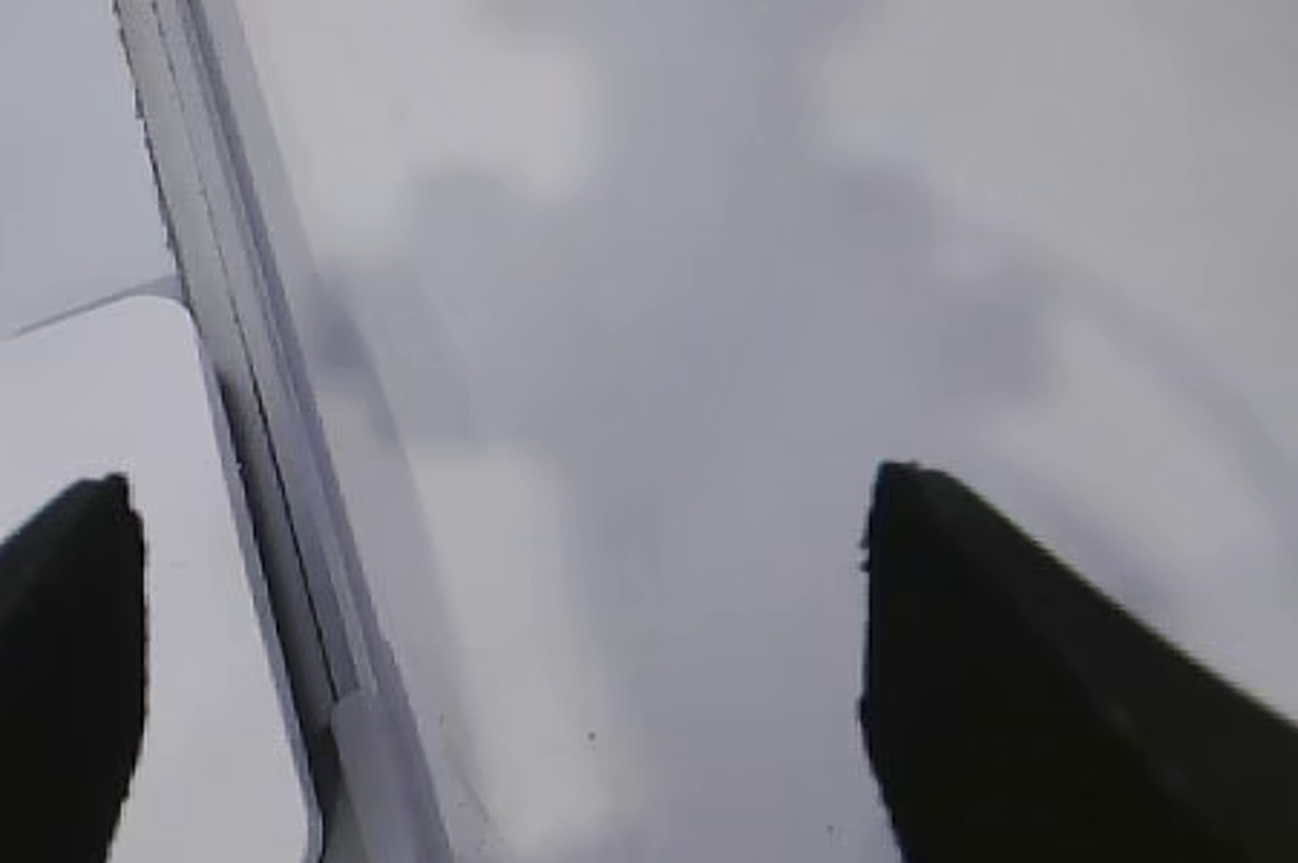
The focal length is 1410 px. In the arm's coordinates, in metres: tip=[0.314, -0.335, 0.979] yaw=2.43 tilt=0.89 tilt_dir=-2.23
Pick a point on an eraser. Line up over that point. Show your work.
Eraser: pixel (159, 421)
Going straight down, the gripper lands at: (542, 800)
Gap right in the picture ≈ -0.084 m
Gap up in the picture ≈ 0.081 m
Picture right, in the arm's axes = (cos(yaw), sin(yaw)) = (cos(2.43), sin(2.43)) = (-0.757, 0.653)
Picture up, in the arm's axes = (-sin(yaw), cos(yaw)) = (-0.653, -0.757)
Move = gap right × picture right + gap up × picture up = -0.084 × (-0.757, 0.653) + 0.081 × (-0.653, -0.757) = (0.011, -0.116) m
Target = tip + move = (0.314, -0.335) + (0.011, -0.116) = (0.325, -0.451) m
Distance to move = √(0.011² + (-0.116)²) = 0.117 m
Lined up to begin with (within 0.02 m)? 0.117 ≥ 0.02, so no
